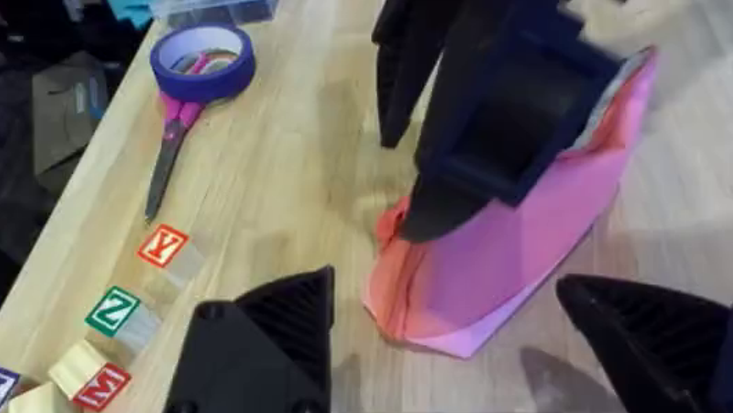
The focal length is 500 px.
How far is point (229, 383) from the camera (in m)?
0.125
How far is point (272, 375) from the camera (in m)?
0.128
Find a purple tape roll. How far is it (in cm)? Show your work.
Location: (217, 84)
Endpoints: (155, 76), (253, 51)
Apparent size = √((253 − 155)² + (76 − 51)²) = 101 px
Physical size ≈ 9.2 cm
Distance from the camera = focal length × physical size / apparent size = 500 × 9.2 / 101 = 45.5 cm
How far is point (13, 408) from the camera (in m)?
0.307
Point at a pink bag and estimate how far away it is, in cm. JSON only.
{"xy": [453, 283], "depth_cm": 26.7}
